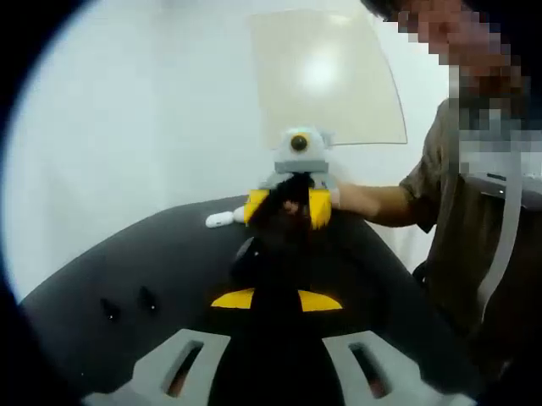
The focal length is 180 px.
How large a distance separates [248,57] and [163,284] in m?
0.806

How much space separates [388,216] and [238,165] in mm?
558

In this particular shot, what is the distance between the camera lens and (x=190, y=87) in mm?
582

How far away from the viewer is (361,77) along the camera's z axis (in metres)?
0.536

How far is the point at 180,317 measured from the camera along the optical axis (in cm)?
11.3

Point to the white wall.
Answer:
(127, 127)

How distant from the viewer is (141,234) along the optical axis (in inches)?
14.44

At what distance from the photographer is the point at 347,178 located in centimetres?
66.7

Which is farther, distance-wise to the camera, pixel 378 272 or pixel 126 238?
pixel 126 238

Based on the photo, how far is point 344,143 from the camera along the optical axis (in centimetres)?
62.9

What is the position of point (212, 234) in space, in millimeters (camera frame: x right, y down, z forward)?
(-116, 46, 302)

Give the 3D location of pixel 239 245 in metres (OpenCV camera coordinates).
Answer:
(-0.053, 0.052, 0.243)

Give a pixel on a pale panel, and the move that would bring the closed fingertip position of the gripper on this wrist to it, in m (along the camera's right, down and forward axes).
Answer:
[326, 76], offset (0.196, -0.574, 0.427)

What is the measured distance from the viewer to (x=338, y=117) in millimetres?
601

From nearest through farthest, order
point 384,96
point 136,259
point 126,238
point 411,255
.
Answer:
point 136,259 < point 126,238 < point 384,96 < point 411,255

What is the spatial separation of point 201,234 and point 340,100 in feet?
2.183

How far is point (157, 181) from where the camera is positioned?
2.199 ft

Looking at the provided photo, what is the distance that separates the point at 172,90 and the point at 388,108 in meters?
0.957

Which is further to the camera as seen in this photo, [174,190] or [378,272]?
[174,190]
